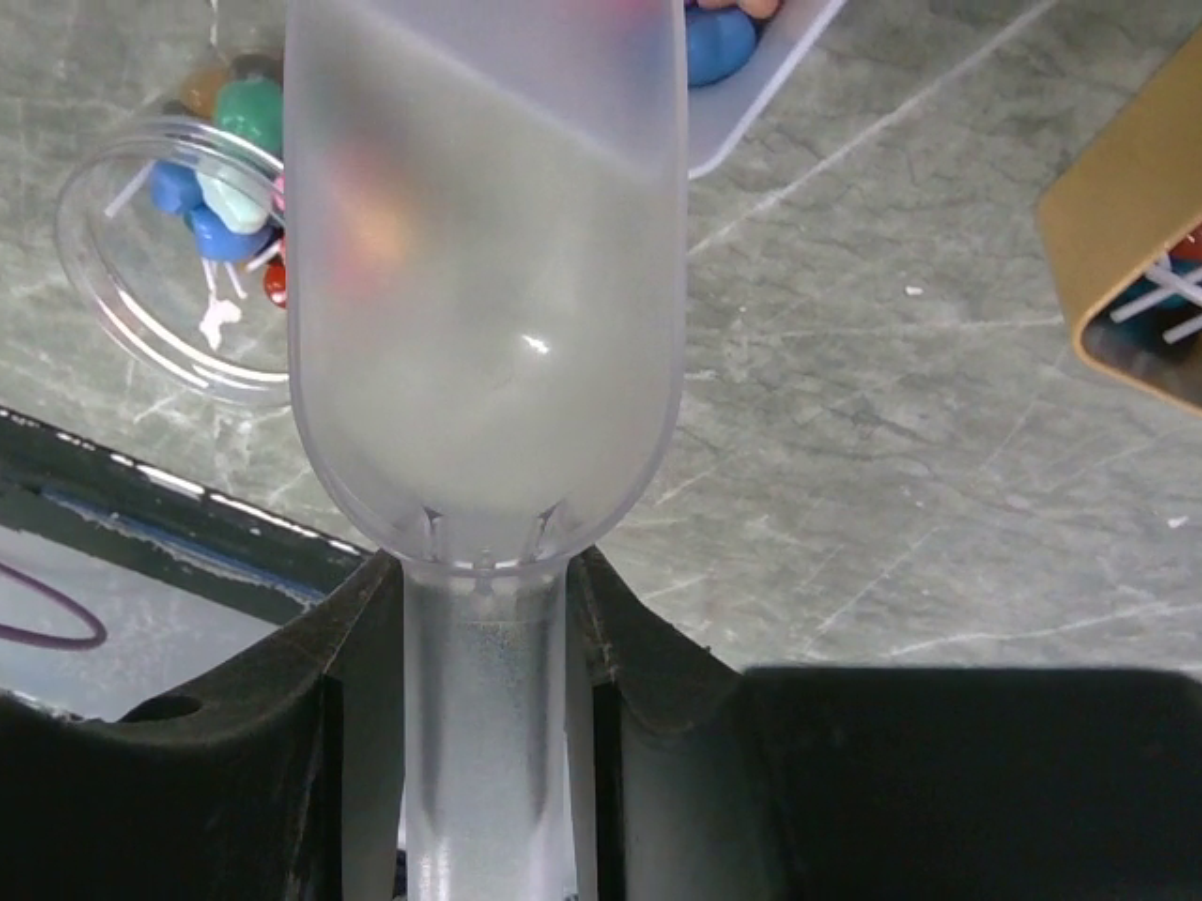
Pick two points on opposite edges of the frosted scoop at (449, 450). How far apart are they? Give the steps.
Real span ≈ 5.3 cm
Edge pixels: (307, 450), (663, 450)
Span in the image = 663 - 307 = 356 px
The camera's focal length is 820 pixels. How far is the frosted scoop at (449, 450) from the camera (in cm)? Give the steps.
Distance from the camera = focal length × real span / span in the image = 820 × 5.3 / 356 = 12.2 cm
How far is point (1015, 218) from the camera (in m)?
0.210
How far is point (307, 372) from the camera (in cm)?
12.0
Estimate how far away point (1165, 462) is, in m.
0.255
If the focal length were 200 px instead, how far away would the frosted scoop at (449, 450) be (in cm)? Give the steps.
Distance from the camera = focal length × real span / span in the image = 200 × 5.3 / 356 = 3.0 cm
